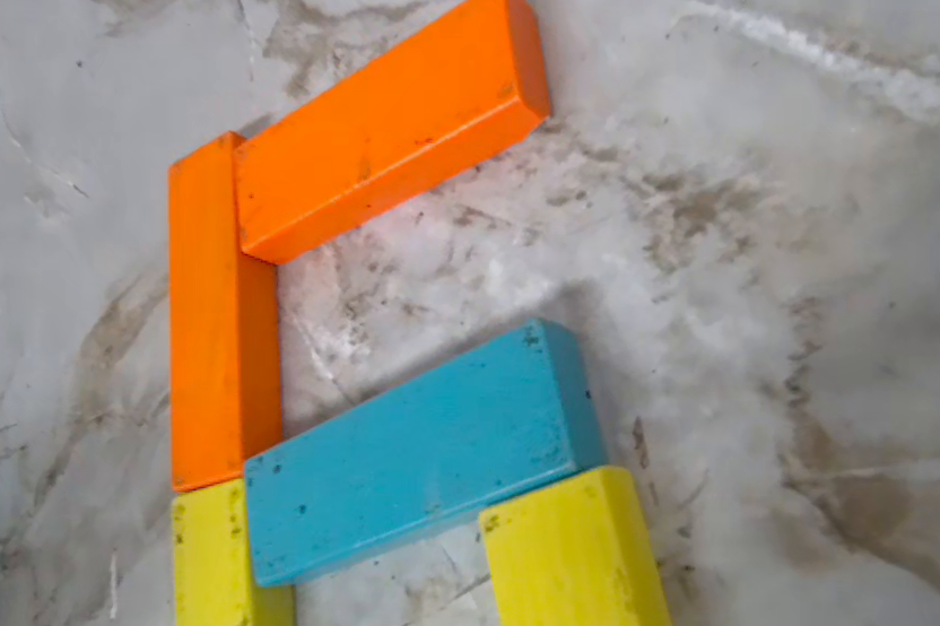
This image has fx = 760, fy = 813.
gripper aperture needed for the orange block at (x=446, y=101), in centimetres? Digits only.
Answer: 3.2
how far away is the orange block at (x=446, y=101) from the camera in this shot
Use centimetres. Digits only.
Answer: 16.9
